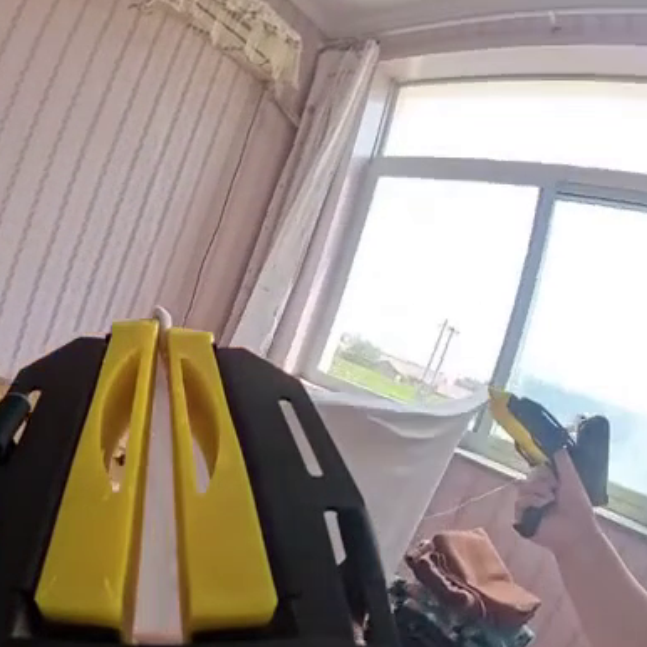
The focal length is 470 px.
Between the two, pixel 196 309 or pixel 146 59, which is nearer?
pixel 146 59

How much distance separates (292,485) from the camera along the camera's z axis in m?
0.08

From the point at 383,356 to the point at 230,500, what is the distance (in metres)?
2.62

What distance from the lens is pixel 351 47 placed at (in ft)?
8.70

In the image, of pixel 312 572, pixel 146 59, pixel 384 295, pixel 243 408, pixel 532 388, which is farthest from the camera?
pixel 384 295

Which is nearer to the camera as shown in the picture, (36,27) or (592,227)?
(36,27)

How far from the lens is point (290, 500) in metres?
0.08

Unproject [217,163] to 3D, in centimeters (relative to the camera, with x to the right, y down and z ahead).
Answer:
(-52.9, -84.5, 235.4)

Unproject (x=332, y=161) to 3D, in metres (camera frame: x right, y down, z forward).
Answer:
(0.083, -0.923, 2.671)

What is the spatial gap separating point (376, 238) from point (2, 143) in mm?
2114

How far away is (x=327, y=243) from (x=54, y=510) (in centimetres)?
279.8

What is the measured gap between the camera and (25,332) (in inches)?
69.20

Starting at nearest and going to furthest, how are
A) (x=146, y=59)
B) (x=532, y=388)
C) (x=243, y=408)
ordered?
1. (x=243, y=408)
2. (x=146, y=59)
3. (x=532, y=388)

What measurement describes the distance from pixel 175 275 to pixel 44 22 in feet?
4.53

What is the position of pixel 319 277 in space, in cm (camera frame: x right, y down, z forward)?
(-2.0, -27.2, 283.2)

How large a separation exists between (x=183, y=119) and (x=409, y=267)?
1.47 metres

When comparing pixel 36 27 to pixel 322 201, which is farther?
pixel 322 201

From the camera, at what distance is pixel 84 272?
1921mm

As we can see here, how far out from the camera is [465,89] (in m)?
2.79

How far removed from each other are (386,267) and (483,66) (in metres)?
1.35

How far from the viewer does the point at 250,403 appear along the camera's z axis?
94 millimetres

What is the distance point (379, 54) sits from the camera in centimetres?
268.5

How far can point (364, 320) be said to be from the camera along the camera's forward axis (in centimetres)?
279.5
